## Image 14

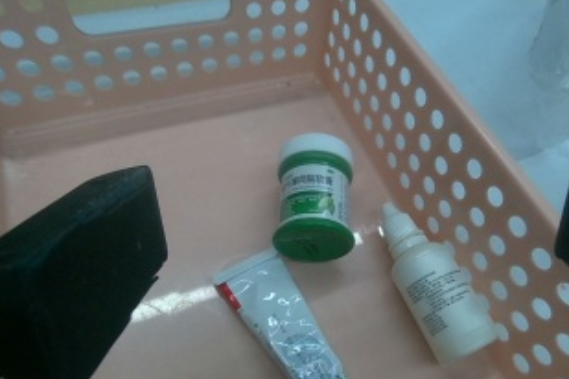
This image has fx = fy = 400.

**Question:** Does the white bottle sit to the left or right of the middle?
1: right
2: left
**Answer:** 1

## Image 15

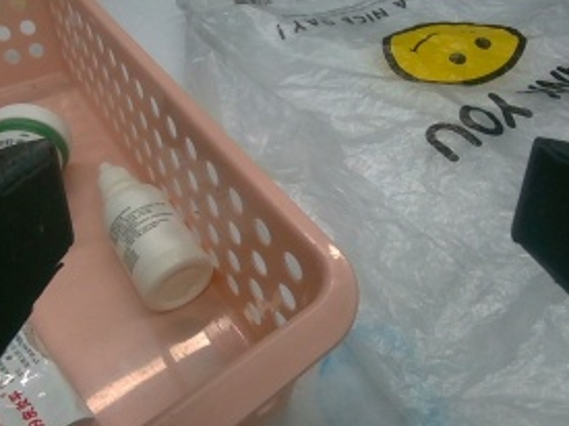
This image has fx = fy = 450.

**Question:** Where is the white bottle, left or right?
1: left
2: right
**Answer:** 1

